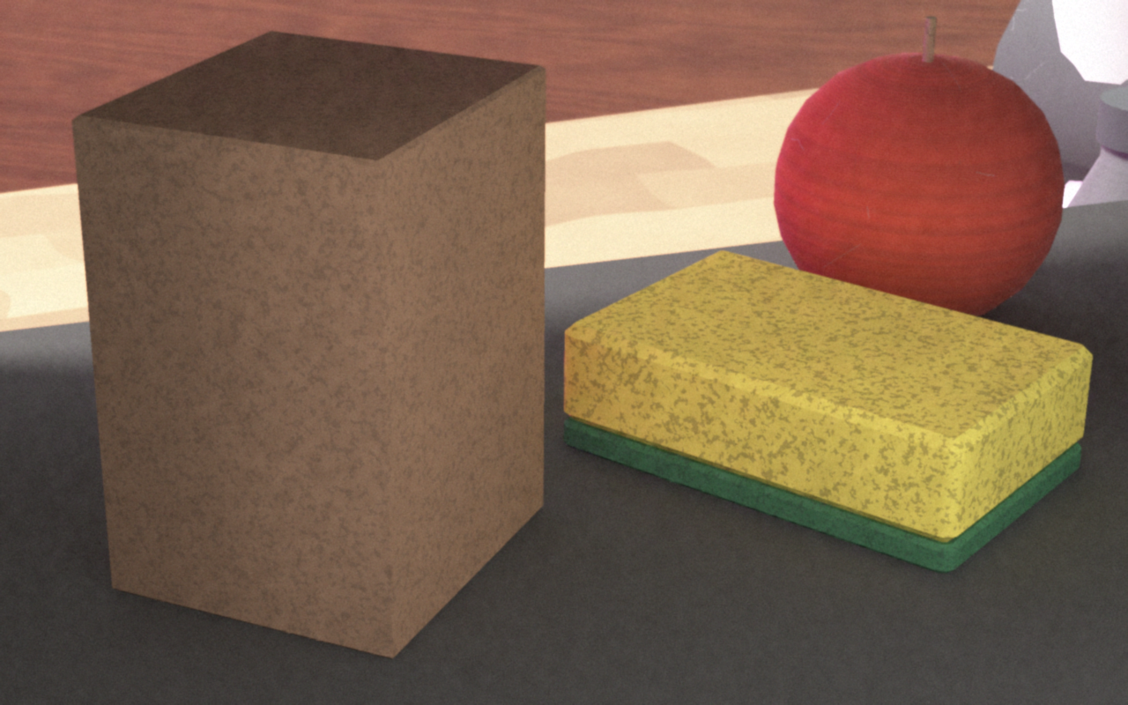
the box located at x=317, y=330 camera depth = 337 mm
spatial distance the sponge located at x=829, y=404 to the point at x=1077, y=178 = 437 mm
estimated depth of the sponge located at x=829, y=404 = 390 mm
